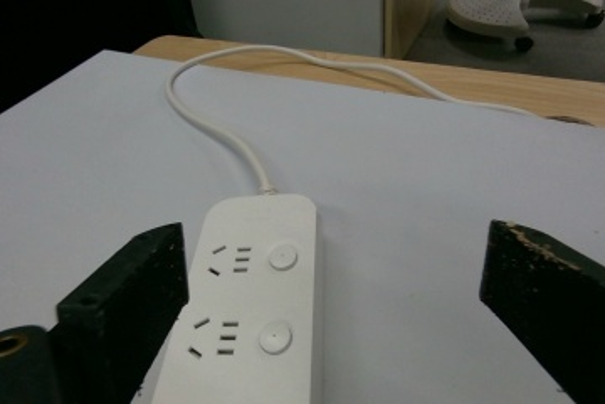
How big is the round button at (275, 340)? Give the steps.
Physical size ~ 1.3 cm
Endpoints: (275, 322), (275, 354)
Size in pixels = 354 - 322 = 32 px
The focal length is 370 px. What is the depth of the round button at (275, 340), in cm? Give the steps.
Distance from the camera = focal length * physical size / size in pixels = 370 * 1.3 / 32 = 15.0 cm
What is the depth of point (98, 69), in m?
0.448
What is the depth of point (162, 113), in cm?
35.4
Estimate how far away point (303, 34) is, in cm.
137.1
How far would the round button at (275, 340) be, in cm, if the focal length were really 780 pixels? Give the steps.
Distance from the camera = focal length * physical size / size in pixels = 780 * 1.3 / 32 = 31.7 cm
